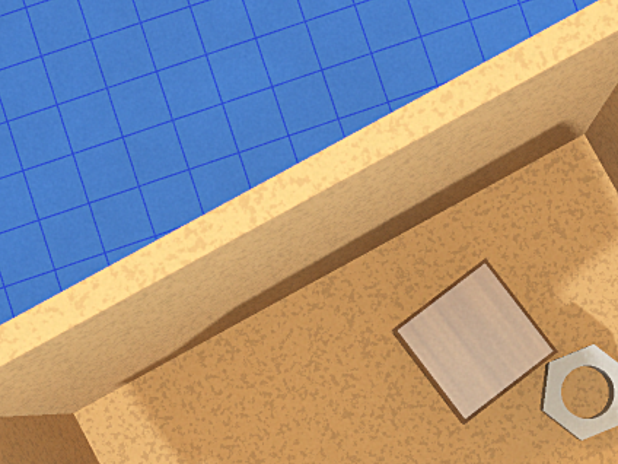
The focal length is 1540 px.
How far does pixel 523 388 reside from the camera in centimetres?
48.4

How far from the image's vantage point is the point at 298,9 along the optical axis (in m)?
0.504

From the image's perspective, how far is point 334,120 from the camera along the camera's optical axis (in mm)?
500

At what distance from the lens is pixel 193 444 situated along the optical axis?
48.9cm

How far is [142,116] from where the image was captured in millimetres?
504

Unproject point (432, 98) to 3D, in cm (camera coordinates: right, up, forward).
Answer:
(2.6, 2.8, 32.6)

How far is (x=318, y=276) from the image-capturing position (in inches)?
19.04

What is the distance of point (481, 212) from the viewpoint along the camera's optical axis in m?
0.490

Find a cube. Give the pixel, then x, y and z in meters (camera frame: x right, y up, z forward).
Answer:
(474, 342), at (0.049, -0.032, 0.451)

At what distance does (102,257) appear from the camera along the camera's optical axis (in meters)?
0.500

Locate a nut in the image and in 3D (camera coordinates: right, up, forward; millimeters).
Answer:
[614, 383], at (93, -46, 469)

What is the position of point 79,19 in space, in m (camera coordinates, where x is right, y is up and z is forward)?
(-0.075, 0.069, 0.509)
